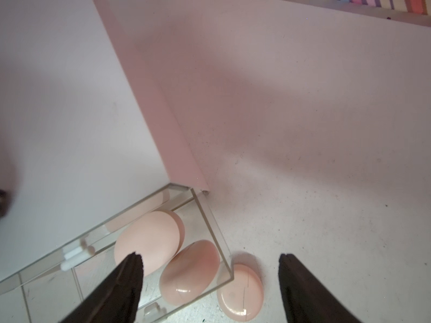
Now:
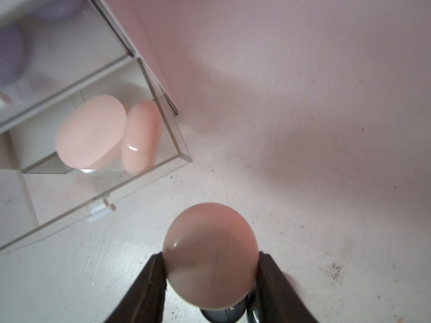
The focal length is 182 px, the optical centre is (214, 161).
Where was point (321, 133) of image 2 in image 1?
[346, 209]
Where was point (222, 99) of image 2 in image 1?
[249, 178]
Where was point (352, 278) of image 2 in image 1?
out of view
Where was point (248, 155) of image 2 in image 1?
[277, 232]
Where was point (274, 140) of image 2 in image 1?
[301, 217]
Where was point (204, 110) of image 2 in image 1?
[232, 188]
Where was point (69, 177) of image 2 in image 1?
[108, 255]
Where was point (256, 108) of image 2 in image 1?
[282, 186]
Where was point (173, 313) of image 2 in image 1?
out of view
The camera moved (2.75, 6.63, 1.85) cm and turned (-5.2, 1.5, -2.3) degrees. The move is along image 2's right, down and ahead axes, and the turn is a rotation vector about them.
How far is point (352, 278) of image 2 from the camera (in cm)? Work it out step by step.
Match in image 1: out of view, so can't triangulate
Estimated depth ~ 18.2 cm
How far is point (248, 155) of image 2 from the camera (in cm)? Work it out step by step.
Match in image 1: (277, 232)
Lens distortion: small, but non-square pixels can throw off triangulation
Estimated depth ~ 19.9 cm
